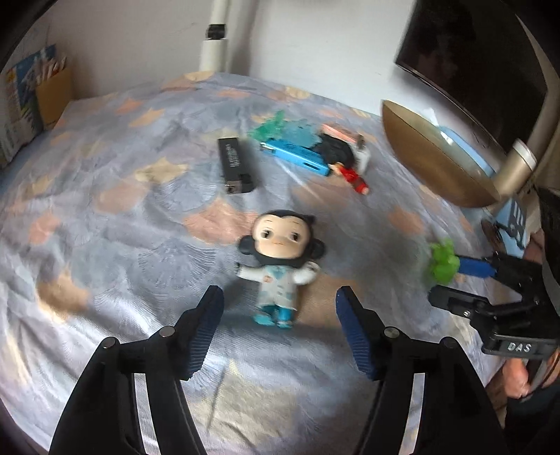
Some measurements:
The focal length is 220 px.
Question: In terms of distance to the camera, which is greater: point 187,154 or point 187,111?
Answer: Point 187,111.

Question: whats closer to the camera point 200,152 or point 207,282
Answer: Point 207,282.

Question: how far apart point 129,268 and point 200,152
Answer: Around 5.7in.

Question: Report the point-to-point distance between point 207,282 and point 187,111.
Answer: Around 9.6in.

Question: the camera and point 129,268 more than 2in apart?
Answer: Yes.

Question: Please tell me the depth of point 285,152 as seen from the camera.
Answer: Around 8.7in.

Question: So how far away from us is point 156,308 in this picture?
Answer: Around 4.3in.

